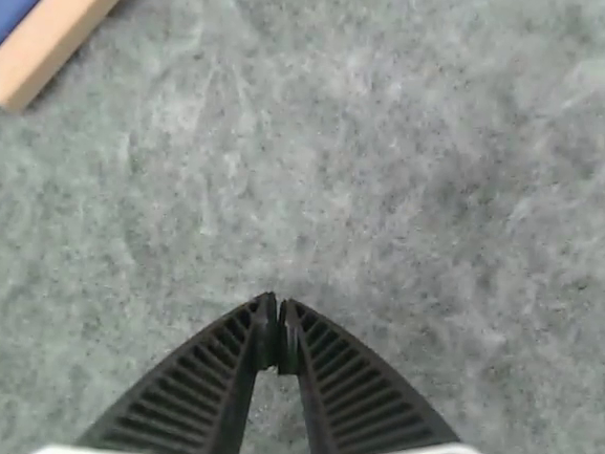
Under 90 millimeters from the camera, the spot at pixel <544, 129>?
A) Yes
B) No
B
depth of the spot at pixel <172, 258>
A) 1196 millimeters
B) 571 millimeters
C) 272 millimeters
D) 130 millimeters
D
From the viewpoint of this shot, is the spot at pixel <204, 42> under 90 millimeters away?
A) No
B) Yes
A
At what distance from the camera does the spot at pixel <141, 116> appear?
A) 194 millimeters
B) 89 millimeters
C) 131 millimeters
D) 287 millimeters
C
